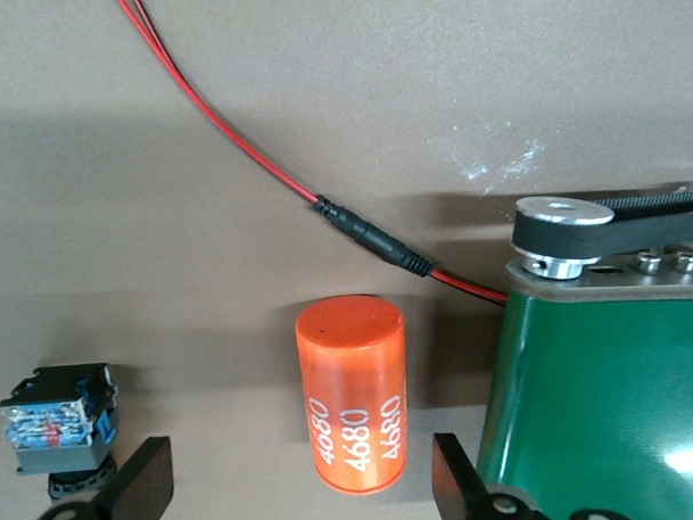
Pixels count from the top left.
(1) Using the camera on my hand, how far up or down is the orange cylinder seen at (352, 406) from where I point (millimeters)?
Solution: 8 millimetres up
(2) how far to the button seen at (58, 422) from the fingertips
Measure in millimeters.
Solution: 112 millimetres
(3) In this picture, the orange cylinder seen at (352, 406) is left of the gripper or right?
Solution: right
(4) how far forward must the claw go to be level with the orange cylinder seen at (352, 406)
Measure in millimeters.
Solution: 17 millimetres
